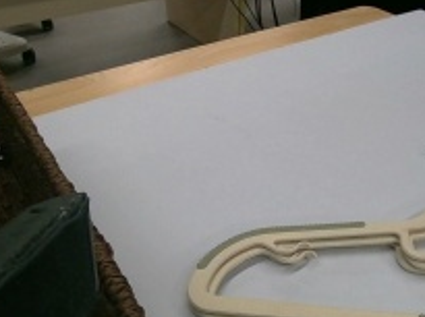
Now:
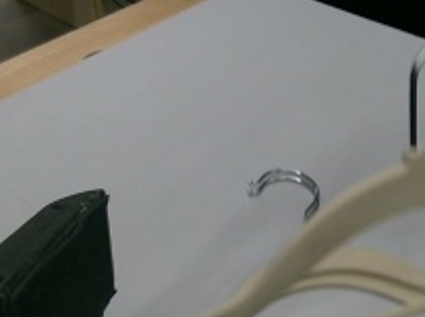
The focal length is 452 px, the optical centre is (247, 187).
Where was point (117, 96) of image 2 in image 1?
[310, 75]
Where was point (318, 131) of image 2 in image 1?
out of view
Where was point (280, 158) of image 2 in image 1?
out of view
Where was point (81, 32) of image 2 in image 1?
[272, 31]
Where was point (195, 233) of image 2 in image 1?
[384, 175]
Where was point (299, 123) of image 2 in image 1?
out of view
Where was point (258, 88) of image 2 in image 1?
out of view
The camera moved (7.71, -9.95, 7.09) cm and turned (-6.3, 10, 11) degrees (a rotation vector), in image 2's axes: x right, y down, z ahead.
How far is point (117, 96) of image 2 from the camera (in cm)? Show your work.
Same point in image 1: (310, 75)
Lens distortion: small
With the camera's turn undone = (310, 75) rotated by (6.3, -10, -11) degrees = (204, 19)
Parallax in x = 204 - 117 = 87 px
Pixels from centre = 204 - 247 = -43 px
Depth = (focal length * move right - pixels from centre * move ahead) / parallax = (452 * 7.71 - (-43) * 7.09) / 87 = (3484.92 - (-304.87)) / 87 = 3789.79 / 87 = 43.6 cm
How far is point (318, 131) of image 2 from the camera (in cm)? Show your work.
Same point in image 1: out of view, so can't triangulate
Depth by eye: about 39.8 cm
